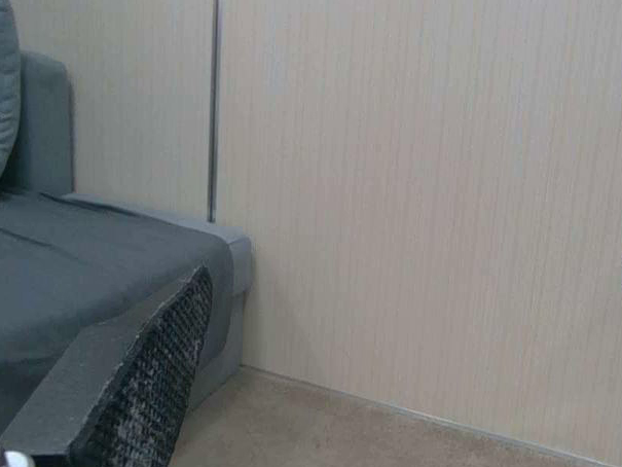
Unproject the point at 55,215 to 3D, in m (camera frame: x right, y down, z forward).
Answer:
(-0.553, -0.026, 1.181)

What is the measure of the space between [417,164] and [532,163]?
0.24 metres

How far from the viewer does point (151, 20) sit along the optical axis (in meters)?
1.31

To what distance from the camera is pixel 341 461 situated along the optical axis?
100.4cm

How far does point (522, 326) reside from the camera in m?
1.03

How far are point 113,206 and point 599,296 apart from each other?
1138 mm

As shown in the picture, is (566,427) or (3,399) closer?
(3,399)

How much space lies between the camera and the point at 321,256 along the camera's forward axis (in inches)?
47.63

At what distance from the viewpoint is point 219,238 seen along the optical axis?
118.6 centimetres

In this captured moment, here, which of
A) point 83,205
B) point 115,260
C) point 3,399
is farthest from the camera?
point 83,205

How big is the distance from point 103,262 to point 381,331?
596mm

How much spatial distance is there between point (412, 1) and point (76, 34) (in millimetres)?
888

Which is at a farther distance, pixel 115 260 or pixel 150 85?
pixel 150 85

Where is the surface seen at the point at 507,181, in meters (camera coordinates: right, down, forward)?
(0.408, -0.081, 1.003)

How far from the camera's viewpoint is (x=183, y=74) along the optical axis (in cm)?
129.3

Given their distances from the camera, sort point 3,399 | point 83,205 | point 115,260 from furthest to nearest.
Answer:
point 83,205
point 115,260
point 3,399

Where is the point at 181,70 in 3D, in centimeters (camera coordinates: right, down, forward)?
(-30.9, -29.5, 129.3)

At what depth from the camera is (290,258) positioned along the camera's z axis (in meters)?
1.25

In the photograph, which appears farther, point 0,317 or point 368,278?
point 368,278

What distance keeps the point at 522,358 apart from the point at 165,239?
796 mm

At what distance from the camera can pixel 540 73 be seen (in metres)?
0.95

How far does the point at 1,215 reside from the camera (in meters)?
1.14

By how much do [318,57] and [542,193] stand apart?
53.4cm
